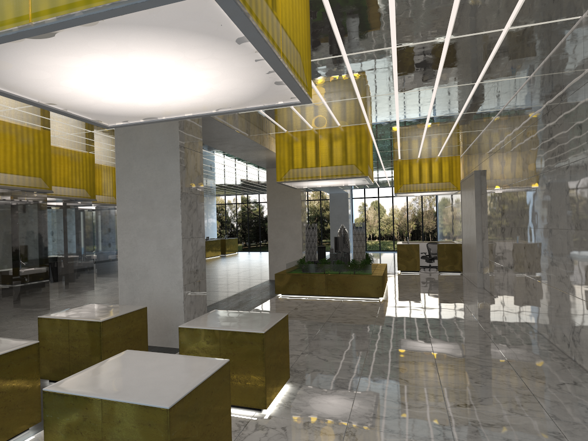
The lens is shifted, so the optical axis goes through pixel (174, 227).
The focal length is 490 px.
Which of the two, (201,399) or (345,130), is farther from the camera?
(345,130)

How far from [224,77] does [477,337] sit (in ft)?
30.7

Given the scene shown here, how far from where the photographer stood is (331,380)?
8.15 m

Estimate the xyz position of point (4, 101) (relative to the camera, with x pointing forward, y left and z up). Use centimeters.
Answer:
(1238, 430, 320)

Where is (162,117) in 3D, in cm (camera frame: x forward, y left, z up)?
(688, 16, 155)

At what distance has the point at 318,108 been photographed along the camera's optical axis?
1396 cm

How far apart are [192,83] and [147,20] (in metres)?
1.67

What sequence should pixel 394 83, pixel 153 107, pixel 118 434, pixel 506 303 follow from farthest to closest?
pixel 506 303 > pixel 394 83 > pixel 153 107 > pixel 118 434

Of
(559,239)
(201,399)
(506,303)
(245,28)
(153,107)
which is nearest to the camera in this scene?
(245,28)

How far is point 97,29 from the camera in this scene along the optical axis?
381cm

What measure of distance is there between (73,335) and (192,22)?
224 inches

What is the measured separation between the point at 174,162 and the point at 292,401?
547cm

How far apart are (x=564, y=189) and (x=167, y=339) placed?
27.1ft

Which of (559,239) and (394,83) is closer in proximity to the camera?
(559,239)

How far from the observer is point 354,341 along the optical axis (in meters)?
10.8

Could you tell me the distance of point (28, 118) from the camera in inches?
561

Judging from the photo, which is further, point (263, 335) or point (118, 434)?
point (263, 335)

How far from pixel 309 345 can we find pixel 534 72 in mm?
7982

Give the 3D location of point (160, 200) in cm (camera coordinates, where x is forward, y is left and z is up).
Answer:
(1072, 31, 60)

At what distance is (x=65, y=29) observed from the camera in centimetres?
380

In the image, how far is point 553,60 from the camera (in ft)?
31.7

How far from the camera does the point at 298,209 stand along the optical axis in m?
23.1

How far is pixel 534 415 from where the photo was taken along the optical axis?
649 centimetres
